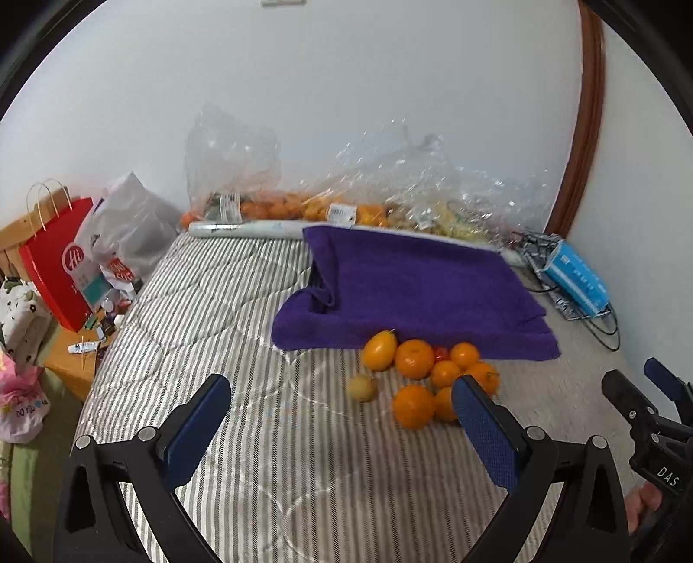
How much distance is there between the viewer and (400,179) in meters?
0.483

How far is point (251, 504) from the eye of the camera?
0.516 feet

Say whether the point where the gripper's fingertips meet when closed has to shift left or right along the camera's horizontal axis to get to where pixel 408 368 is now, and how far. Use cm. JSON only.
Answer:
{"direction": "right", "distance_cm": 6.6}

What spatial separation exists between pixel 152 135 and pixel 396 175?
0.556 metres

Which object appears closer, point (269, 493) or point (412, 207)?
point (269, 493)

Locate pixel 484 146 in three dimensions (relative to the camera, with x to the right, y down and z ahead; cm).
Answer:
(32.9, -35.6, 47.3)

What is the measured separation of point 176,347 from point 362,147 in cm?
45.9

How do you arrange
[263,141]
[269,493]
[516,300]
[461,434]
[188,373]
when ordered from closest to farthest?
[269,493] → [461,434] → [188,373] → [263,141] → [516,300]

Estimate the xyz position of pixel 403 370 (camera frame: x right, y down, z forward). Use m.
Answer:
(0.062, 0.070, 0.257)

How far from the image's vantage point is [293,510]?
6.28 inches

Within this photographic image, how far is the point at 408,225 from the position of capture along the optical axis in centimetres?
46.6

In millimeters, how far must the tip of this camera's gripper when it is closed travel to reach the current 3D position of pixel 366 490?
132

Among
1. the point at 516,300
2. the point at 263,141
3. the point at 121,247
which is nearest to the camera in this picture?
the point at 263,141

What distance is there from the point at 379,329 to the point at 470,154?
491mm

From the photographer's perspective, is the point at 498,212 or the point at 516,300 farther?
the point at 498,212

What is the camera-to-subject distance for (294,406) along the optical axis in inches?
9.21

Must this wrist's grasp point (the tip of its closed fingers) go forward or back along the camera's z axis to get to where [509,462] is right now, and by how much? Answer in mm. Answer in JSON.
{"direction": "back", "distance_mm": 72}

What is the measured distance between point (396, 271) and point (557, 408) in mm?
311

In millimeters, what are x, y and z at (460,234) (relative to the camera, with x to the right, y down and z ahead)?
(222, -125, 454)

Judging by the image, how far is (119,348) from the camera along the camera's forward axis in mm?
244

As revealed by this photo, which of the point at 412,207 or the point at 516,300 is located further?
the point at 412,207

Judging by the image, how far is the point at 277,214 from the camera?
471 mm

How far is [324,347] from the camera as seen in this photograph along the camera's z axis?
0.940ft

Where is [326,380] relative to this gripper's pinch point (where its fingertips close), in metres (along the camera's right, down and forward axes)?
(-0.015, 0.045, 0.128)

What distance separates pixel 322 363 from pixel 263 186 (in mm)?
363

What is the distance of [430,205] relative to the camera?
18.42 inches

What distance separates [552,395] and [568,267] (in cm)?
27.7
